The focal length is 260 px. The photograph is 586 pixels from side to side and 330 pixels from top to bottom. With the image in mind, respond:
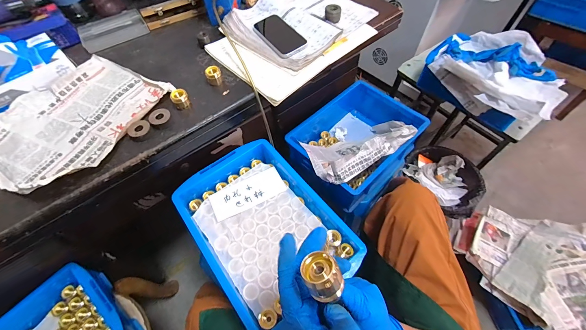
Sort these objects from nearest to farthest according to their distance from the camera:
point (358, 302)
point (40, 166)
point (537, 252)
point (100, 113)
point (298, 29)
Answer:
point (358, 302) < point (40, 166) < point (100, 113) < point (298, 29) < point (537, 252)

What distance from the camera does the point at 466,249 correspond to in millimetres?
966

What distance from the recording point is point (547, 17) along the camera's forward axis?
3.993ft

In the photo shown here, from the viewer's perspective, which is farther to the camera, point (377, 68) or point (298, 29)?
point (377, 68)

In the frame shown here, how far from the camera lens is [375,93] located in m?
0.807

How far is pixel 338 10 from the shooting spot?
25.14 inches

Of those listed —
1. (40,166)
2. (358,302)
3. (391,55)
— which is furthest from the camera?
(391,55)

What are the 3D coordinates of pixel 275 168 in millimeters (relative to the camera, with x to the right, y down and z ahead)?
(-42, 7, 605)

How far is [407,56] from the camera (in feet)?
4.347

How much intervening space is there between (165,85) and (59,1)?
1.360 feet

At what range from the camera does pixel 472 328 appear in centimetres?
43.7

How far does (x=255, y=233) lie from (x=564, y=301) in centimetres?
102.2

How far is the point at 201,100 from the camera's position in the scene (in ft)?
1.748

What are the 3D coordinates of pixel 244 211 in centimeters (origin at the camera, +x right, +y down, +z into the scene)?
(-10.6, 10.0, 55.9)

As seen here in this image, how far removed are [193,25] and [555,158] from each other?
5.577ft

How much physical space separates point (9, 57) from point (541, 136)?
6.661 feet

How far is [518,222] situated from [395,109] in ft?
2.260

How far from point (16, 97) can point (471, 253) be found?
135.1cm

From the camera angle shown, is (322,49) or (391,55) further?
(391,55)

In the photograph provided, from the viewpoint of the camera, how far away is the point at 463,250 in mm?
976

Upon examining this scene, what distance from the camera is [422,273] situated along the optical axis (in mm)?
473

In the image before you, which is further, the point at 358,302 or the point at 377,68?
the point at 377,68

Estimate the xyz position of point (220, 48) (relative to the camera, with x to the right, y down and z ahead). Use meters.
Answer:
(-0.171, -0.276, 0.609)
